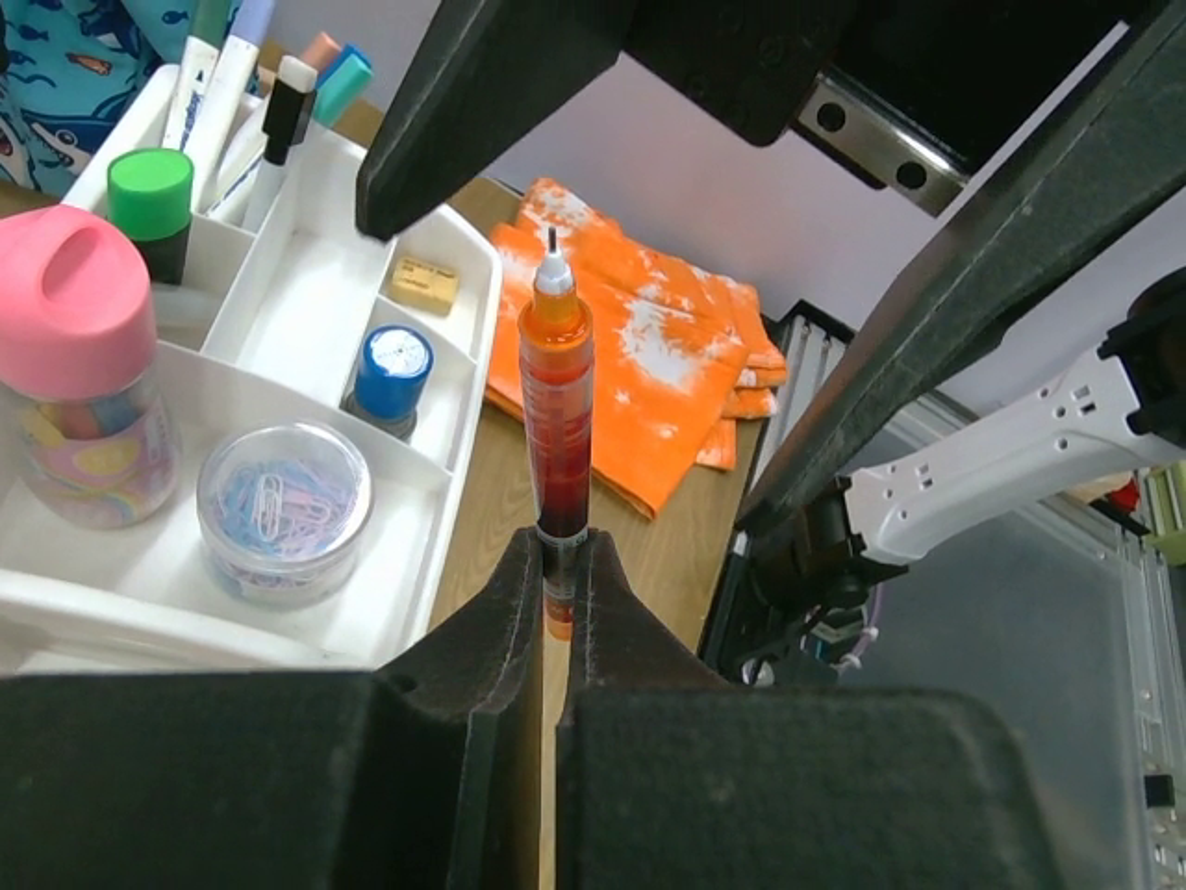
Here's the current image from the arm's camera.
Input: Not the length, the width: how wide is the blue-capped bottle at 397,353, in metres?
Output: 0.026
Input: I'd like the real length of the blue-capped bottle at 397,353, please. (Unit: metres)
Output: 0.044
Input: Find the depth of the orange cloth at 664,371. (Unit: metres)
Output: 0.676
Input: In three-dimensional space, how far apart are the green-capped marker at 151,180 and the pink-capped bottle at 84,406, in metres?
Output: 0.081
